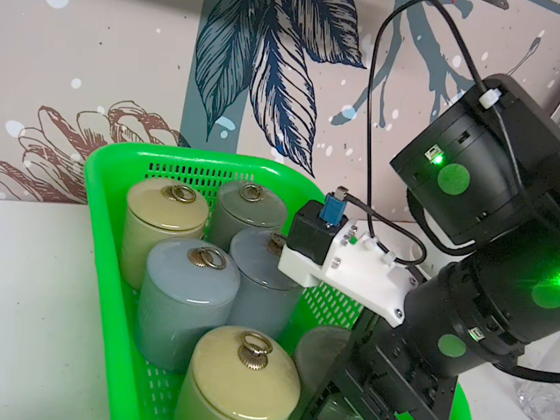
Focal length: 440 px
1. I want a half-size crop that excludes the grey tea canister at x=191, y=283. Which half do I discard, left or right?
Left
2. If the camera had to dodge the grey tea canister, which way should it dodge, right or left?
Right
